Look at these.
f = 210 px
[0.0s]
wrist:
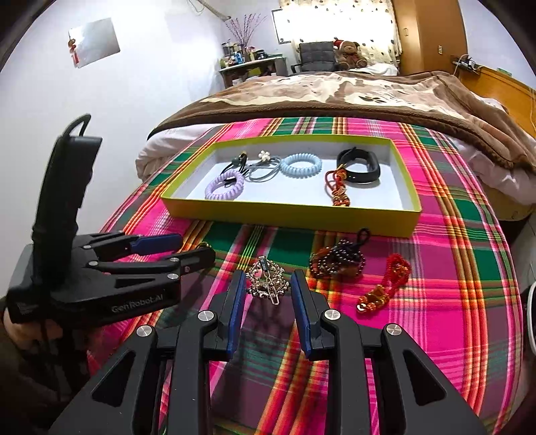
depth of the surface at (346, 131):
334mm.
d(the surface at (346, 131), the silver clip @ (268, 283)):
327mm.
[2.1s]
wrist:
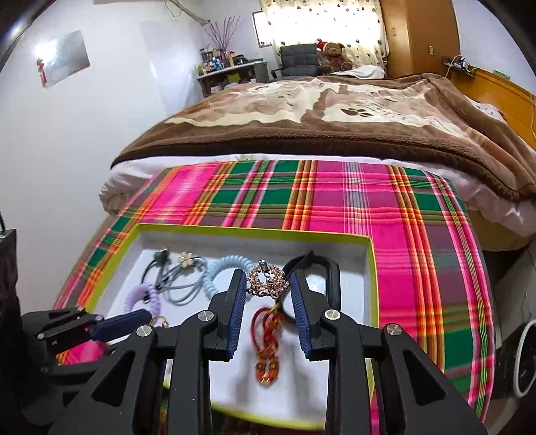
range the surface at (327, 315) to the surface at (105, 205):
931mm.
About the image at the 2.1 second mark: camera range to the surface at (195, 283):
196mm.
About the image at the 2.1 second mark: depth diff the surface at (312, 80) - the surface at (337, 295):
1093mm.
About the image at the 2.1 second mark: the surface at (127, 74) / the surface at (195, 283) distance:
1864mm.
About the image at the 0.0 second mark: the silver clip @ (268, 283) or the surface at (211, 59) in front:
The silver clip @ (268, 283).
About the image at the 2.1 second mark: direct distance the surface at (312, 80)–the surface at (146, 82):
1409mm.
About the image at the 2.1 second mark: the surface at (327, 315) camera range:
79mm.
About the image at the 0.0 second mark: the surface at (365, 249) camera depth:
164mm.
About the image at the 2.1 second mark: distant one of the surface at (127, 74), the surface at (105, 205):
The surface at (127, 74).
